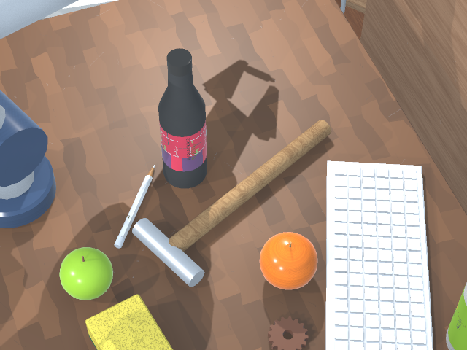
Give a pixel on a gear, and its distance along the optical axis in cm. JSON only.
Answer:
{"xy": [287, 328], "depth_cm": 122.2}

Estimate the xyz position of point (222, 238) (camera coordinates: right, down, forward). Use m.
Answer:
(-0.015, 0.083, 1.308)

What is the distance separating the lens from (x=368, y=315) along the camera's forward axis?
48.22 inches

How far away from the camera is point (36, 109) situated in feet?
4.703

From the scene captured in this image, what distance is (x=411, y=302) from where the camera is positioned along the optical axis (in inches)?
48.75

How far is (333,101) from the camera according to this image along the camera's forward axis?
1447 mm

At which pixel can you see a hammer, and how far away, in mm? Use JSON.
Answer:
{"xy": [223, 208], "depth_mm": 1307}

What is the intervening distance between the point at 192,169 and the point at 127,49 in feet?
0.915

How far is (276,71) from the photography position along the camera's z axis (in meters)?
1.479

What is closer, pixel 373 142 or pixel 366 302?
pixel 366 302

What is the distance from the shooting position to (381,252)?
1.278 meters

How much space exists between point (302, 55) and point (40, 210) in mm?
464

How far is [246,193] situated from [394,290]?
233mm

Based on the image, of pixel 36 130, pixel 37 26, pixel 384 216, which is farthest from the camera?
pixel 37 26

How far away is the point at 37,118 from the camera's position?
1423mm

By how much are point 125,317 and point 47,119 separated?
36.7 centimetres

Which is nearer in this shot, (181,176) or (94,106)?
(181,176)

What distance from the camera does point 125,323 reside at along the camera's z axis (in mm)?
1190

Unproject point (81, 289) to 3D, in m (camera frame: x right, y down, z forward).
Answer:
(-0.186, 0.140, 1.212)
